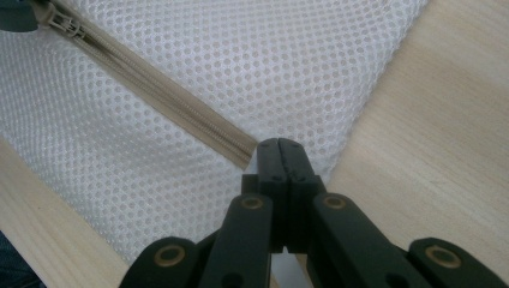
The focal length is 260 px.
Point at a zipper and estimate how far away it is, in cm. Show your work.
Location: (172, 100)
Opposite edges: (133, 90), (151, 66)
Span in pixels = √((151 - 133)² + (90 - 66)²) = 30 px
Real span ≈ 1.2 cm
Distance from the camera = focal length × real span / span in pixels = 260 × 1.2 / 30 = 10.4 cm
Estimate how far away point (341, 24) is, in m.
0.119
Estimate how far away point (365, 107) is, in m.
0.111
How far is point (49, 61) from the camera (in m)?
0.127
